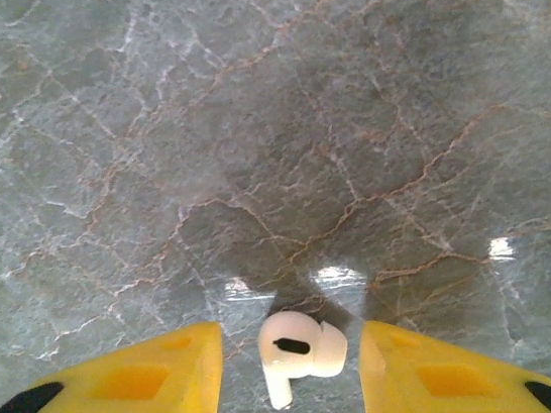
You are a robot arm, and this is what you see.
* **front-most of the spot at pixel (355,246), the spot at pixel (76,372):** the spot at pixel (76,372)
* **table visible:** yes
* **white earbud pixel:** (301,344)
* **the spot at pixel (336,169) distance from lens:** 8.7 cm
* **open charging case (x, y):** open charging case not found
